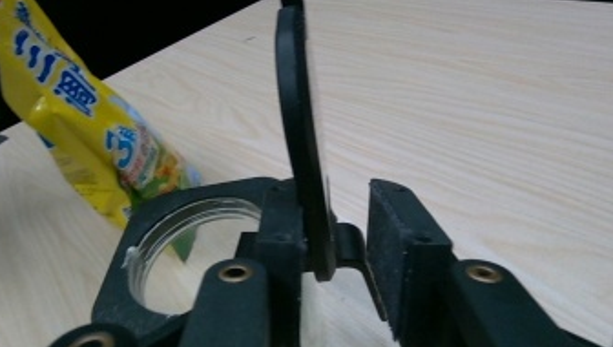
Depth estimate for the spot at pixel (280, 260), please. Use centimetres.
about 7.3 centimetres
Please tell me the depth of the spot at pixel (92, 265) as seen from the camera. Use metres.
about 0.269 metres
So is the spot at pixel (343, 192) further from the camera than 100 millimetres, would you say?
yes
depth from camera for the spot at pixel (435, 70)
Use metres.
about 0.380 metres
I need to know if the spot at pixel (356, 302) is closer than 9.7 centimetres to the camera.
no
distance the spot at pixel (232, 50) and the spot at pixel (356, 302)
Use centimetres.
about 39.2 centimetres
